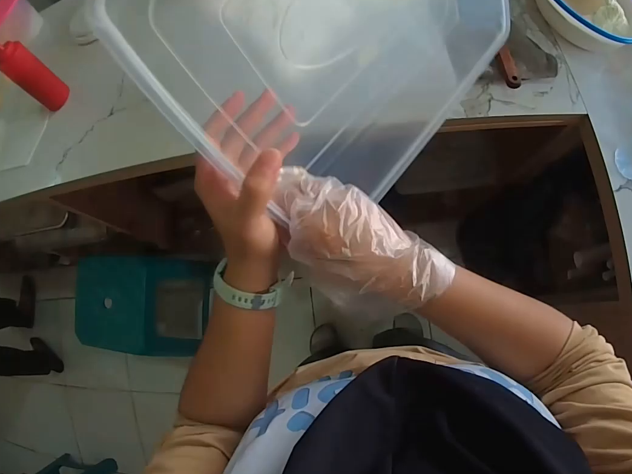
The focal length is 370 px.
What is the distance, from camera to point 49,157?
1.957ft

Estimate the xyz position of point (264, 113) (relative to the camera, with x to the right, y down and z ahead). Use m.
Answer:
(-0.043, -0.101, 0.293)

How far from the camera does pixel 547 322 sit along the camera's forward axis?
270 mm

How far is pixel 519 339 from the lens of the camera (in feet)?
0.88

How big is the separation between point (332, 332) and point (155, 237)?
65.1 cm

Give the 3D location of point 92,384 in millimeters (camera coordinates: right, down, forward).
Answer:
(-958, 628, 1285)

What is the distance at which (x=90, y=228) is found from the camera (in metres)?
0.82

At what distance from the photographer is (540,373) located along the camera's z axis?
0.27m

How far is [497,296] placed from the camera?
0.914ft

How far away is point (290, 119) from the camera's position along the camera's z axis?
12.18 inches

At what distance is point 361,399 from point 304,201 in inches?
5.74

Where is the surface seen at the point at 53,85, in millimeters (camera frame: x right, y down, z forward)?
(-506, -276, 535)

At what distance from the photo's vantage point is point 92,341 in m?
0.90

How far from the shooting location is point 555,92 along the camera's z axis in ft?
1.70

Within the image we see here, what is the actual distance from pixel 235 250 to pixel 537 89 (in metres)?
0.56
